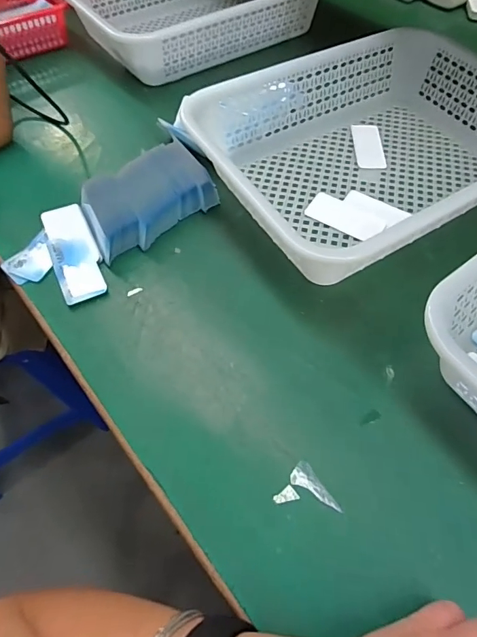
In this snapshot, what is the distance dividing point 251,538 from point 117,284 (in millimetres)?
241

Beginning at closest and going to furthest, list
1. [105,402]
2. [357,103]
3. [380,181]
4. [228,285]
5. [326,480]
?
[326,480] → [105,402] → [228,285] → [380,181] → [357,103]

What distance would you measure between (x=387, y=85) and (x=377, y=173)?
0.165m

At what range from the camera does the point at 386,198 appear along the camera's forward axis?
46.1 cm

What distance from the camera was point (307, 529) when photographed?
300mm

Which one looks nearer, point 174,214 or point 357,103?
point 174,214

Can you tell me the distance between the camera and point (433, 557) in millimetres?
287

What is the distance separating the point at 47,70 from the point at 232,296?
50.1cm

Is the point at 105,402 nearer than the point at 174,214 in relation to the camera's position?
Yes

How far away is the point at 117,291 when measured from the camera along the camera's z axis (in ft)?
1.348

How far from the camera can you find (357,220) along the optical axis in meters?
0.442

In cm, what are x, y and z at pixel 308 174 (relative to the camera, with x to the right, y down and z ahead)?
(8.2, -16.9, 48.8)

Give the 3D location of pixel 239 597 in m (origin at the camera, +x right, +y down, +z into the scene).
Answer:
(0.002, 0.169, 0.285)

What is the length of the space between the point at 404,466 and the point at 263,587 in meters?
0.126

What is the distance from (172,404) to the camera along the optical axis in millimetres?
351

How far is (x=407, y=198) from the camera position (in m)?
0.460

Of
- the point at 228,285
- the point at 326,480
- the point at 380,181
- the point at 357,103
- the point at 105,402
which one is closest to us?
the point at 326,480

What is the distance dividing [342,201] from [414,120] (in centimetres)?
19.5

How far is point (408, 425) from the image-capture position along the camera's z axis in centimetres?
33.5

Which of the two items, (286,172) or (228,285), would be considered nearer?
(228,285)

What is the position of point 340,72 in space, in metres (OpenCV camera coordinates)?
(0.125, -0.303, 0.499)

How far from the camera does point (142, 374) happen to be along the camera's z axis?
0.364m

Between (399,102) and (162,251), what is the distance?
38.9cm
